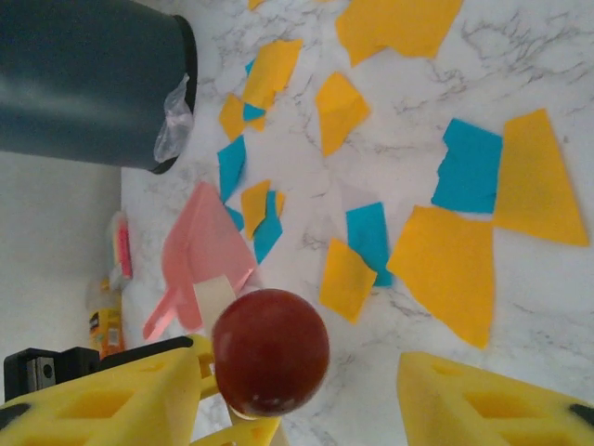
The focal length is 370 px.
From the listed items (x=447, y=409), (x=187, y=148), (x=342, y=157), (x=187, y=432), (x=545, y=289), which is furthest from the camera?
(x=187, y=148)

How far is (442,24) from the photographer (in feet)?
0.707

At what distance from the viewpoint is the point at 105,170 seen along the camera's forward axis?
0.796 meters

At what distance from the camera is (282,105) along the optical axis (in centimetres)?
33.3

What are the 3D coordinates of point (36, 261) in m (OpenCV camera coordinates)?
(-0.501, 0.068, 0.697)

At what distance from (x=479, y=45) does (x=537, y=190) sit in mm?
86

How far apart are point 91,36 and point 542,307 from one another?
1.580 feet

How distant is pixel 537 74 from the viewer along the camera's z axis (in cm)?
17.7

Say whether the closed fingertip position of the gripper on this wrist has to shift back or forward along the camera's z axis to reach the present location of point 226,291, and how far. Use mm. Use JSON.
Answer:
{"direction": "forward", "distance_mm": 122}

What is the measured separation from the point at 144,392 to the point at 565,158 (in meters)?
0.194

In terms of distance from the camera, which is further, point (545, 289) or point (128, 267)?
point (128, 267)

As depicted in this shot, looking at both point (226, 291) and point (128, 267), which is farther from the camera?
point (128, 267)

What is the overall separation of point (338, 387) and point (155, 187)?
0.442 m

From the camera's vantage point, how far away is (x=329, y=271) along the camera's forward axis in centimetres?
28.2

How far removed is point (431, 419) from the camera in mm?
72

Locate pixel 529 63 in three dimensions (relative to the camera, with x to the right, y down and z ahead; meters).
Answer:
(0.116, -0.081, 0.180)

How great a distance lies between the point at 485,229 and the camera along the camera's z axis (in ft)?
0.637

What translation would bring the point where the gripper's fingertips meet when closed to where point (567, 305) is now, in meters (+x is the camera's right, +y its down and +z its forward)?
(0.124, 0.000, 0.073)

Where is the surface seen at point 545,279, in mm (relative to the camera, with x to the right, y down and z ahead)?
(119, 25, 173)

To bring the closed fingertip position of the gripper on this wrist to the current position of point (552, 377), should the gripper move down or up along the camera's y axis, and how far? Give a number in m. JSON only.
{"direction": "down", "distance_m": 0.035}

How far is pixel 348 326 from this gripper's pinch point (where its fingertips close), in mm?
181

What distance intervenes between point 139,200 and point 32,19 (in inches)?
12.62

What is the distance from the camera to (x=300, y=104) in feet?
1.028

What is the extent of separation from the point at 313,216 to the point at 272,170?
0.072 metres

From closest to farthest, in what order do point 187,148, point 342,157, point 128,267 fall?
point 342,157 → point 187,148 → point 128,267

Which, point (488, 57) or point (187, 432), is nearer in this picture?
point (187, 432)

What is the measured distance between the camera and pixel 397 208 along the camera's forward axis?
0.237m
